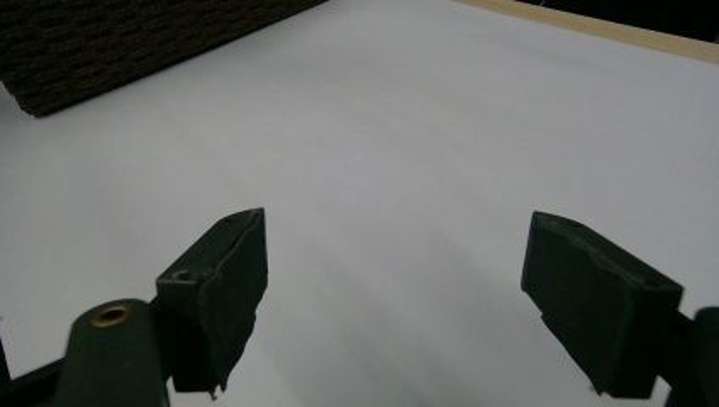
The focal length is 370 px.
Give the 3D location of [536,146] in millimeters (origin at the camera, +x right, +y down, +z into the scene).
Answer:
(126, -40, 260)

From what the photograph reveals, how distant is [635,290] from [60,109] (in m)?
0.446

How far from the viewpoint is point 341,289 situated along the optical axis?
0.644 feet

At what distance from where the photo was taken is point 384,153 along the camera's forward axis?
10.58 inches

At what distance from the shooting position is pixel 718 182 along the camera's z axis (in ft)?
0.733

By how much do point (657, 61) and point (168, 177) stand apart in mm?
418

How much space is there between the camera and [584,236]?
0.271 feet

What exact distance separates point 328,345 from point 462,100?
0.736 feet

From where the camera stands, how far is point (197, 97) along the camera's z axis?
0.345 m

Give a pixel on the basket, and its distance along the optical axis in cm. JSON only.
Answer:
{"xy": [104, 41], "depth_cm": 33.4}

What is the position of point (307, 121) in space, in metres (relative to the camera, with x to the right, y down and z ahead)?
(-0.042, -0.068, 0.304)

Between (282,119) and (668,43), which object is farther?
(668,43)

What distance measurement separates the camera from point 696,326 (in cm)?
6.2

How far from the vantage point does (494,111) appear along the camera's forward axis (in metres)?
0.292

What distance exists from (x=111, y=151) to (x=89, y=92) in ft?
0.316

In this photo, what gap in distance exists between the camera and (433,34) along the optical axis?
1.292 feet

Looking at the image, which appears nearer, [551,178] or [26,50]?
[551,178]

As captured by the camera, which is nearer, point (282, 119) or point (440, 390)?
point (440, 390)
